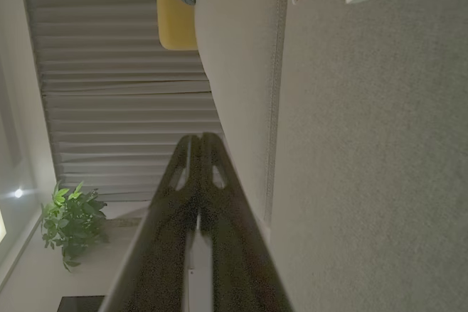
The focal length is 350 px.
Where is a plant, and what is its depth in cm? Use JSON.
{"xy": [71, 214], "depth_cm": 365.8}
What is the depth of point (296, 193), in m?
0.344
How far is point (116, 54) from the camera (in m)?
3.834
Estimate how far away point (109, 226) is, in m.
3.882
